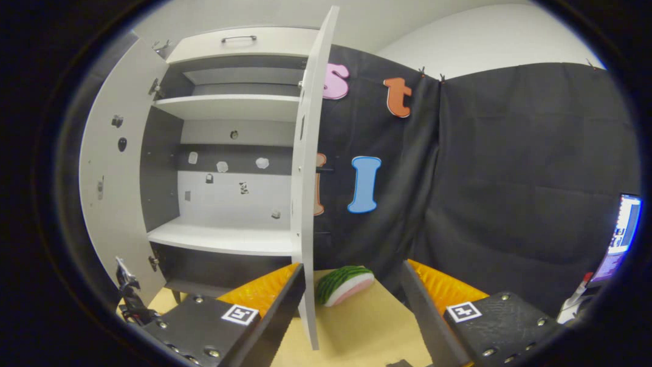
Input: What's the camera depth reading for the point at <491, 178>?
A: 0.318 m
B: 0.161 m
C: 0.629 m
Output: C
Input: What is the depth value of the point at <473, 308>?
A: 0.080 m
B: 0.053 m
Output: B
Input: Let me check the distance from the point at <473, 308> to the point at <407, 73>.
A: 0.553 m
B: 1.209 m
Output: B
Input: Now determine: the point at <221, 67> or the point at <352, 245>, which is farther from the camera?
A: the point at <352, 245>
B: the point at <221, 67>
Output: A
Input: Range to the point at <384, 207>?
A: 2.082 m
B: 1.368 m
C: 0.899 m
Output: C
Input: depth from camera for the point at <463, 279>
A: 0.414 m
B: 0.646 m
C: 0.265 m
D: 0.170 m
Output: B
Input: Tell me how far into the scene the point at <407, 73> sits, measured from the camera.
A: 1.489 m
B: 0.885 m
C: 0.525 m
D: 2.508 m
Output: B
